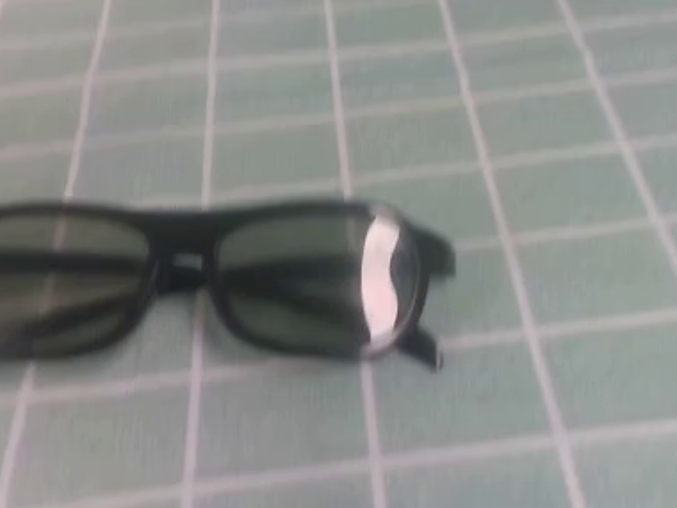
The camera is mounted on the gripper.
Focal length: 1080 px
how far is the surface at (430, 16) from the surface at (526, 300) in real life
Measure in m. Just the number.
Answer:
0.177
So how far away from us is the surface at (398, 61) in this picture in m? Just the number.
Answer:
0.431
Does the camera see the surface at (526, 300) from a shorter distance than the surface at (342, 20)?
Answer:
yes
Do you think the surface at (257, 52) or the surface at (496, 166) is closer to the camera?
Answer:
surface at (496, 166)
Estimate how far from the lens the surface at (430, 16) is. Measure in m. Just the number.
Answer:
0.456
